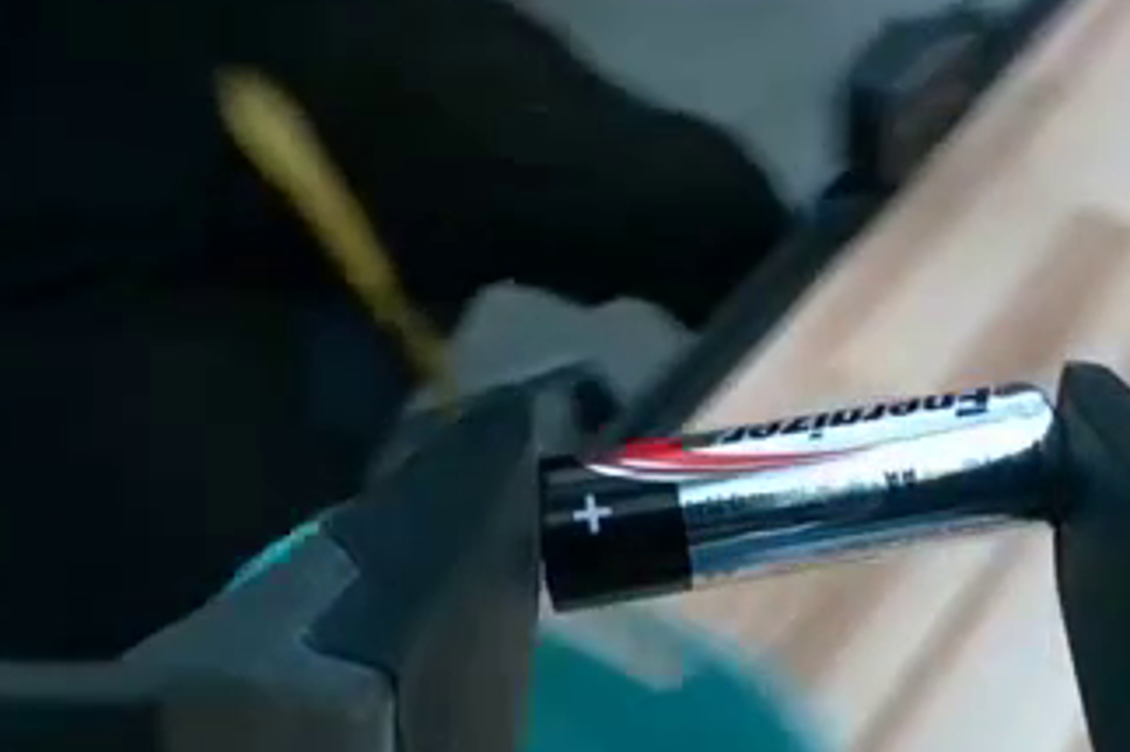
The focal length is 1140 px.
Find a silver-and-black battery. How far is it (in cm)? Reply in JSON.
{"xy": [799, 480], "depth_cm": 10.3}
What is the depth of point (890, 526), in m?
0.10
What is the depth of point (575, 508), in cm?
10.1
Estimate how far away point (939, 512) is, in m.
0.10
